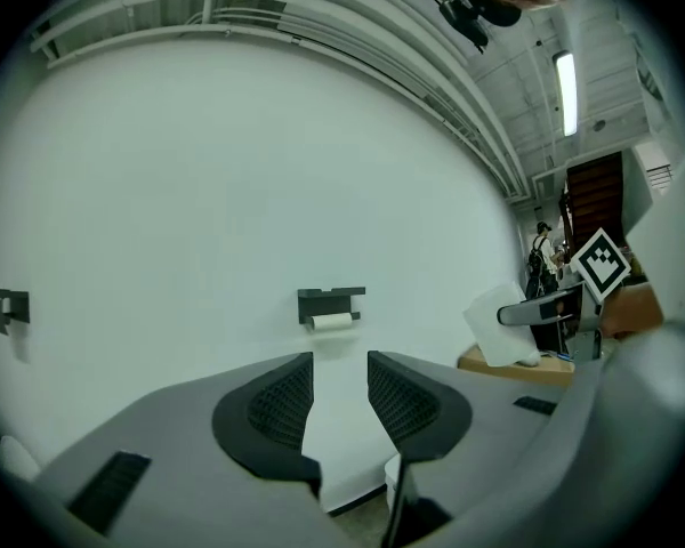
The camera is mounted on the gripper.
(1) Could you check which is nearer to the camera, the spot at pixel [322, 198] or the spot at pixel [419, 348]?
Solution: the spot at pixel [322, 198]
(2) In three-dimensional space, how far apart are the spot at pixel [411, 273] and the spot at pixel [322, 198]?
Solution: 489 mm
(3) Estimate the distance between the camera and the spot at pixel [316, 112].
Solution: 594 mm
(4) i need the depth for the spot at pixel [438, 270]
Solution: 847 mm
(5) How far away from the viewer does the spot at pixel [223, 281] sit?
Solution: 402 mm
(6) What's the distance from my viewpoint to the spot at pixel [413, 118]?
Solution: 1010 mm
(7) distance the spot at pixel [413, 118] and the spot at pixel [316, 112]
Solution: 940 mm
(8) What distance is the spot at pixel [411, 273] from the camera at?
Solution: 734 mm
